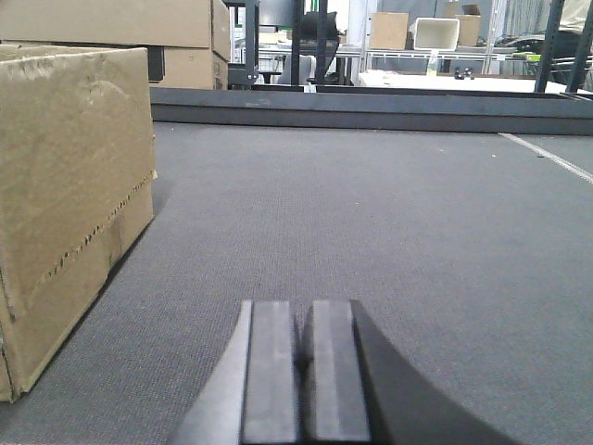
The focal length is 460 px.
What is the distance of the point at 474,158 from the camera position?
0.81m

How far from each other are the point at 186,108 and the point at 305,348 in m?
0.96

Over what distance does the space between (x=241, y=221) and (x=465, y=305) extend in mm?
262

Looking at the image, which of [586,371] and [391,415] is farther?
[586,371]

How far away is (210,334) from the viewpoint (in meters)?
0.34

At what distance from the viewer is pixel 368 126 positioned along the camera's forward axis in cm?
101.4

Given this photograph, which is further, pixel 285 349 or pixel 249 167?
pixel 249 167

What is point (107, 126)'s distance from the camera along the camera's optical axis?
378 mm

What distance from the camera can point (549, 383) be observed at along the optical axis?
30.8 cm

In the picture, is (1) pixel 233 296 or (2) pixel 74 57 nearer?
(2) pixel 74 57

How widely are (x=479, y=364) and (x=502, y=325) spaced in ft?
0.19

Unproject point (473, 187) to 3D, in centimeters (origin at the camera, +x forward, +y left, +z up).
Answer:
(67.1, -26.0, 2.8)

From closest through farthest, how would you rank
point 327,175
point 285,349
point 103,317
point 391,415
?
point 391,415, point 285,349, point 103,317, point 327,175

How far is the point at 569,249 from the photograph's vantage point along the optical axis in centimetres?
49.1

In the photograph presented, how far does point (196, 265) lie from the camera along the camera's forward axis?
43.5 cm

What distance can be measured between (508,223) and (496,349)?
25.5 cm

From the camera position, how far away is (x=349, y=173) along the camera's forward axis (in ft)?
2.35

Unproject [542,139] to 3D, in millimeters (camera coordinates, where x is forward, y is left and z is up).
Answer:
(964, -515, 141)

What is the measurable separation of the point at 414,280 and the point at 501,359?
10.9cm

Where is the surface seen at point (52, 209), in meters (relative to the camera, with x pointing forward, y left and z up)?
(0.295, 0.155, -0.001)

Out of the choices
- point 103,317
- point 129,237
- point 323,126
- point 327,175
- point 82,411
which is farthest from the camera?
point 323,126

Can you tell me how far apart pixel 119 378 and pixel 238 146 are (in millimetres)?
586

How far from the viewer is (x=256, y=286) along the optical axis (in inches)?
15.86
